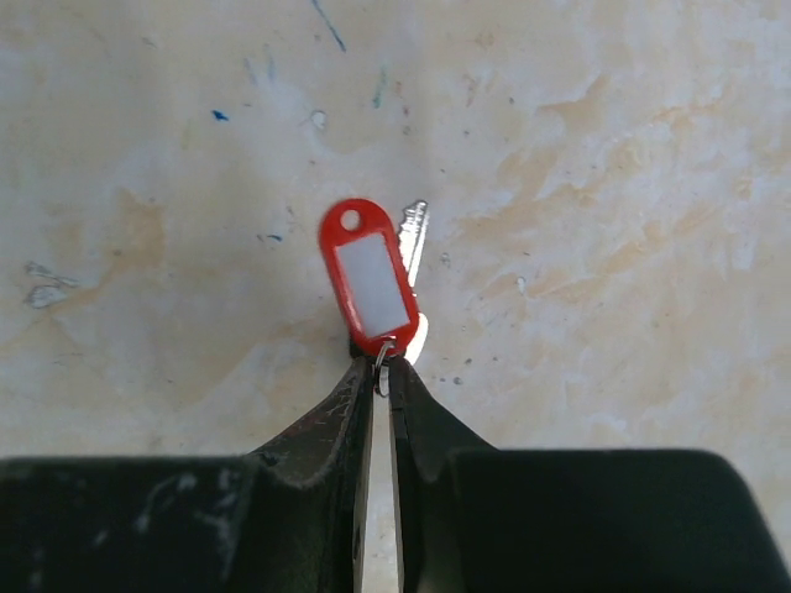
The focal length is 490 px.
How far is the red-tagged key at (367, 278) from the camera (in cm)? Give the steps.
True size ≈ 2.2 cm
Edge pixels: (333, 289), (403, 267)
Size in pixels = √((403 - 333)² + (289 - 267)²) = 73 px
Depth = focal length · true size / size in pixels = 490 · 2.2 / 73 = 14.8 cm
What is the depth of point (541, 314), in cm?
17.1
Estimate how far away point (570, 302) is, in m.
0.174
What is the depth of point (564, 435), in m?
0.187
